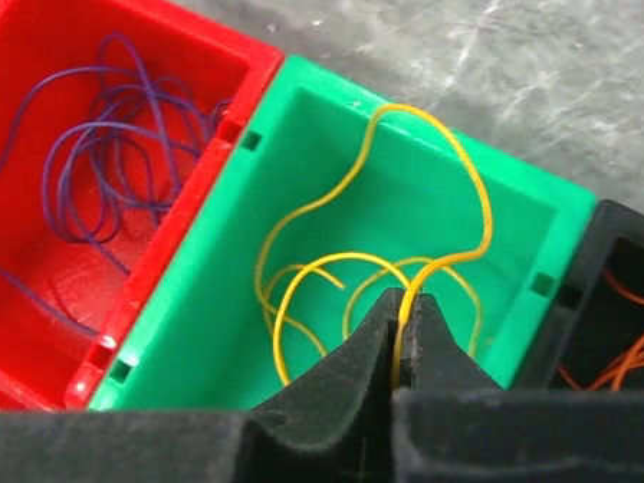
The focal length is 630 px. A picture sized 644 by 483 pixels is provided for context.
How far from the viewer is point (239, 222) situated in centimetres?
23.1

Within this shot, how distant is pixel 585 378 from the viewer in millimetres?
248

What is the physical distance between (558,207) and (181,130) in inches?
7.65

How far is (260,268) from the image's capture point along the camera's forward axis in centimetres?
26.6

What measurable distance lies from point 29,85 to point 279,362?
0.518 feet

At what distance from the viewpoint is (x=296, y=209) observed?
27.0 cm

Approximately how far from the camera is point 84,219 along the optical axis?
12.86 inches

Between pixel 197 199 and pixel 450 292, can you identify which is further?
pixel 450 292

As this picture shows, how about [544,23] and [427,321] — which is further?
[544,23]

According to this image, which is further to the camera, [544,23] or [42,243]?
[42,243]

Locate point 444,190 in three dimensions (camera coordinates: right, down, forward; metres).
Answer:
(0.049, -0.020, 0.244)

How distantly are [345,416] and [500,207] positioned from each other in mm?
158

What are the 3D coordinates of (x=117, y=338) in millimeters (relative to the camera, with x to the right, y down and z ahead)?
(-67, 32, 226)

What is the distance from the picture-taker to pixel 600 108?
0.27m

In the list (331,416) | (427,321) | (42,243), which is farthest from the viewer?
(42,243)

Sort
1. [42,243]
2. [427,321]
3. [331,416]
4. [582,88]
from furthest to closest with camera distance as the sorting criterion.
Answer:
1. [42,243]
2. [582,88]
3. [427,321]
4. [331,416]

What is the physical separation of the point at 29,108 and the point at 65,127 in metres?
0.02

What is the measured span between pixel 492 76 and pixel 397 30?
0.174 feet

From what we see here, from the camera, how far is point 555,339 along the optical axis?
0.19 m

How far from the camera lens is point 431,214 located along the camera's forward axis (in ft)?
0.91

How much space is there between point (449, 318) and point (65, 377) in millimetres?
168

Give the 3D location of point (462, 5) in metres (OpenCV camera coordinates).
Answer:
(0.069, -0.117, 0.298)

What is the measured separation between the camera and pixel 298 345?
0.29m
